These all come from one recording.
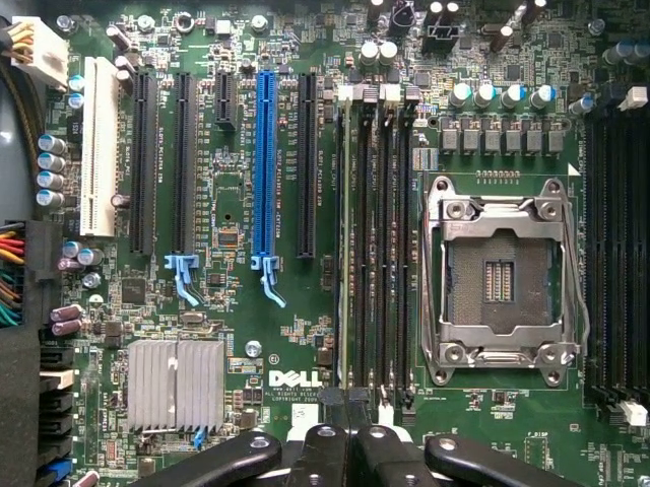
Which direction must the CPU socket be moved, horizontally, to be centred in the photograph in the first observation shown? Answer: left
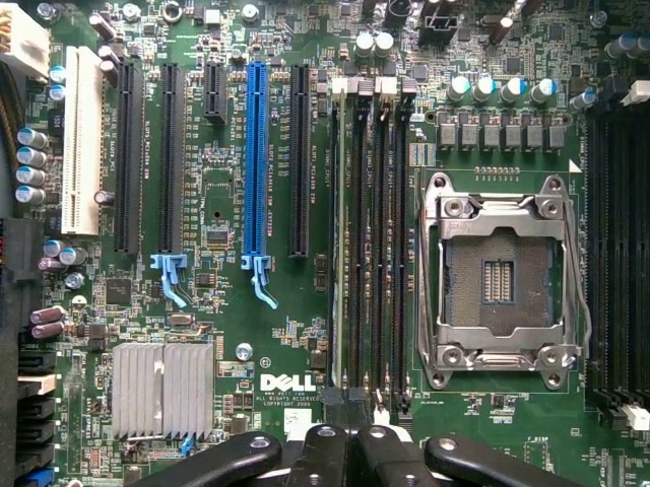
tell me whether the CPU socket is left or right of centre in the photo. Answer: right
